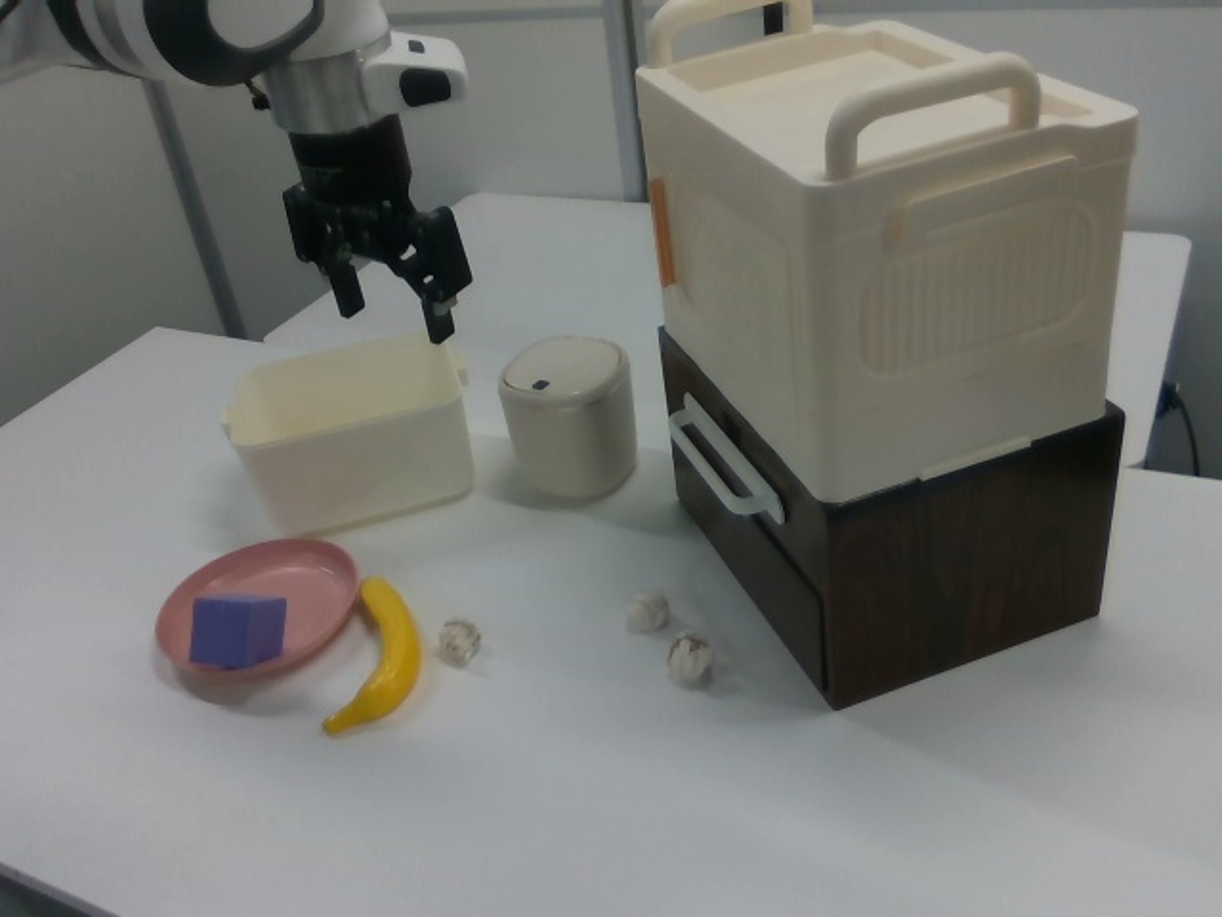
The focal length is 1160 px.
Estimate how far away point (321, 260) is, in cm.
86.8
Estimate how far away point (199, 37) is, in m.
0.627
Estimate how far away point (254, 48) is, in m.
0.647
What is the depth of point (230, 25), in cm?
63.3
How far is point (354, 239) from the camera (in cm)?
83.3
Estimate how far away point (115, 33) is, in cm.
64.0
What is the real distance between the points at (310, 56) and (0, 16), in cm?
17.0
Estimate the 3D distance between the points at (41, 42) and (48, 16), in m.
0.019
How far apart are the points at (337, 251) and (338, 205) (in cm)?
6.6
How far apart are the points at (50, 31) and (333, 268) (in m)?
0.249
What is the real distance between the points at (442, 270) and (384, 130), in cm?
9.8
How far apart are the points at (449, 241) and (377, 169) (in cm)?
6.8
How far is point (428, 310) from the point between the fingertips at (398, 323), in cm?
5.8
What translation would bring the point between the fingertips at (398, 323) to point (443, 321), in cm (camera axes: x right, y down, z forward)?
4.1, 0.4, -4.3
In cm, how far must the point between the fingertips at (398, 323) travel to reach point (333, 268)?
6.2
